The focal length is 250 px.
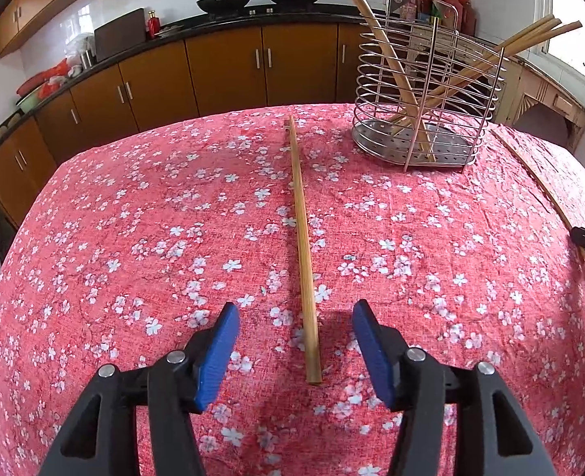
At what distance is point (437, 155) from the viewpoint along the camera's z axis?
203 mm

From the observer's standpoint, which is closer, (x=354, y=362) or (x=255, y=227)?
(x=354, y=362)

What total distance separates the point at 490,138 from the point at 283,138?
0.31 m

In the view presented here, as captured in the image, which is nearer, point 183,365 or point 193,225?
point 183,365

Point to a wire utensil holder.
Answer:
(424, 98)

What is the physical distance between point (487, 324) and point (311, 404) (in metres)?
0.11

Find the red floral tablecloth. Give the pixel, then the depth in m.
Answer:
(135, 244), 0.155 m

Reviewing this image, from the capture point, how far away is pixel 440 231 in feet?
0.51

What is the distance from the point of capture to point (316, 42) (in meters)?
0.95

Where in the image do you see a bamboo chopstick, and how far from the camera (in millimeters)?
(303, 240), 149 millimeters

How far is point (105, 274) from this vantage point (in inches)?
5.44

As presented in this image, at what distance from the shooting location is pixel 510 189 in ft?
0.62

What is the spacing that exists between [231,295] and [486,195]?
0.760 feet

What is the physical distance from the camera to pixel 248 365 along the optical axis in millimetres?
106

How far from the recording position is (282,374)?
103 millimetres

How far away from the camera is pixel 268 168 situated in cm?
20.2

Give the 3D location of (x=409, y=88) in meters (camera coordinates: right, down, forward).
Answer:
(0.095, -0.123, 0.163)

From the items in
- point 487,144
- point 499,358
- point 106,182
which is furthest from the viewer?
point 487,144

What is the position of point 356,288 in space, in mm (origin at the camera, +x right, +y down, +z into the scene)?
(35, 27, 131)

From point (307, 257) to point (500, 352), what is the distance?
0.434 feet
